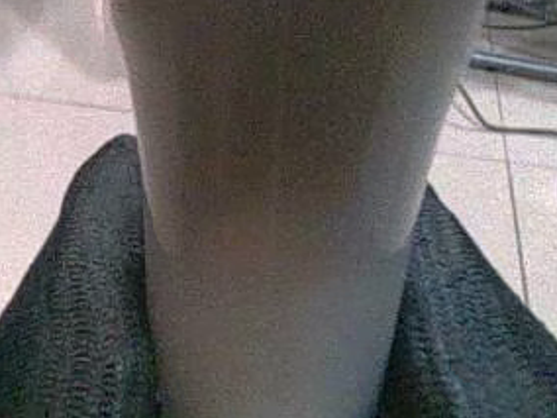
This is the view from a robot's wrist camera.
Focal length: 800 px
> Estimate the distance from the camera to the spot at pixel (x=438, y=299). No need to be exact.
about 3 inches
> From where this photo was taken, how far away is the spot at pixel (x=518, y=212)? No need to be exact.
about 40 inches
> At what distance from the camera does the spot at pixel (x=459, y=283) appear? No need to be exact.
about 3 inches
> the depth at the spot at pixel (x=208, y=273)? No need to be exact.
about 2 inches
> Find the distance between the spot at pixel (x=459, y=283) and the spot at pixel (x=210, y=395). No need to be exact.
about 1 inch
